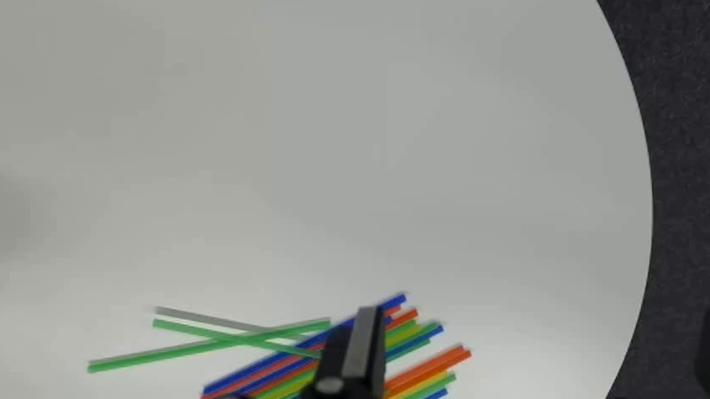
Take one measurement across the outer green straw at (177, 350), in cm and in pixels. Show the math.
Physical size ≈ 25.0 cm
Opposite edges: (87, 367), (329, 324)
Apparent size = √((329 − 87)² + (367 − 324)²) = 246 px
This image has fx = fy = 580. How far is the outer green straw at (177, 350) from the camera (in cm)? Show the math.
Distance = focal length × physical size ÷ apparent size = 580 × 25.0 ÷ 246 = 58.9 cm
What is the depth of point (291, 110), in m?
0.514
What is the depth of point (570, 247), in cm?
67.1
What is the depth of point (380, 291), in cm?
63.7
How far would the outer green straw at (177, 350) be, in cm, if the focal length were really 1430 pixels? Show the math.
Distance = focal length × physical size ÷ apparent size = 1430 × 25.0 ÷ 246 = 145.3 cm
